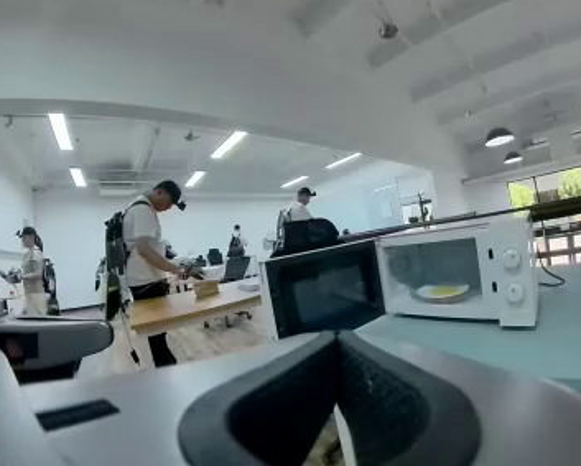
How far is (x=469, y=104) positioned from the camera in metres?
3.78

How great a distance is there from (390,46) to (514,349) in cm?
400.1

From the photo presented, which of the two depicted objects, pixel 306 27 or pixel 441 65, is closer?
pixel 306 27

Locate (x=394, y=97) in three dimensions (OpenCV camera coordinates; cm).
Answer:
(177.8, -238.4, 372.6)

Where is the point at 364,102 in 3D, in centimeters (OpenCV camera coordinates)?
(106.2, -193.9, 327.1)

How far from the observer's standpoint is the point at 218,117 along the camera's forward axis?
6.763 feet

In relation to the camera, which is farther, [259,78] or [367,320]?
[259,78]

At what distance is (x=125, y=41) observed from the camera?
1549 mm

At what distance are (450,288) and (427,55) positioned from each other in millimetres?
3973

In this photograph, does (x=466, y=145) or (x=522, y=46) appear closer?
(x=522, y=46)

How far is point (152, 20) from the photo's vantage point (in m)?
1.65

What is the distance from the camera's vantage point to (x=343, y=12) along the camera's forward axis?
2273 mm

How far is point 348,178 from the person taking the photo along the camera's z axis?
5.61m

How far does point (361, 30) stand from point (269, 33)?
4.159 feet

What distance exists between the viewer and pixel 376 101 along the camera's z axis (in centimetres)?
344.1

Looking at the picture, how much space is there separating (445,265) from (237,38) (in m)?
2.77

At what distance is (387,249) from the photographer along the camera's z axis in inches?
29.59

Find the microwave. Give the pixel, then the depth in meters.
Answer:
(456, 275), 0.780 meters
